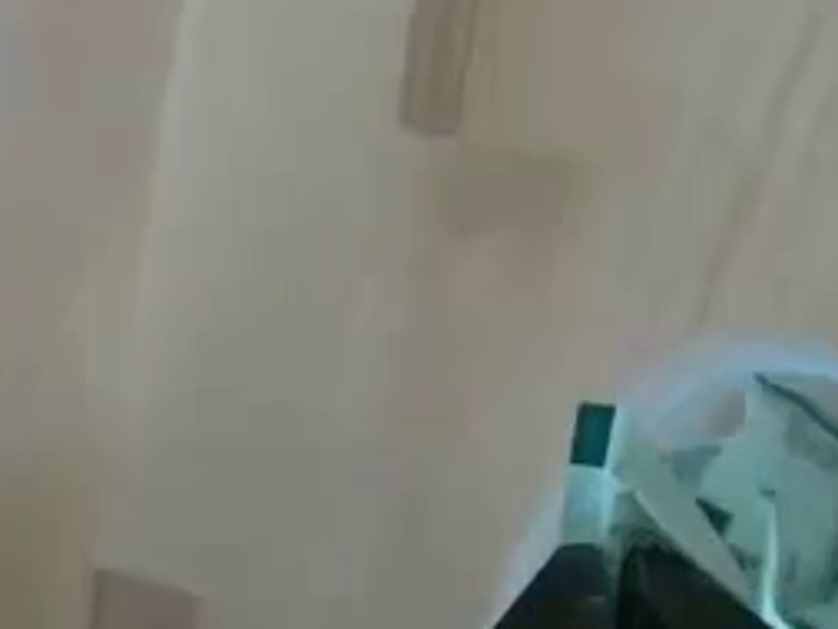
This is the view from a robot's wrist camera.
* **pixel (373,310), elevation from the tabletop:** 0 mm
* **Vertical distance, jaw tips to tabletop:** 85 mm
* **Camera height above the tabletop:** 190 mm
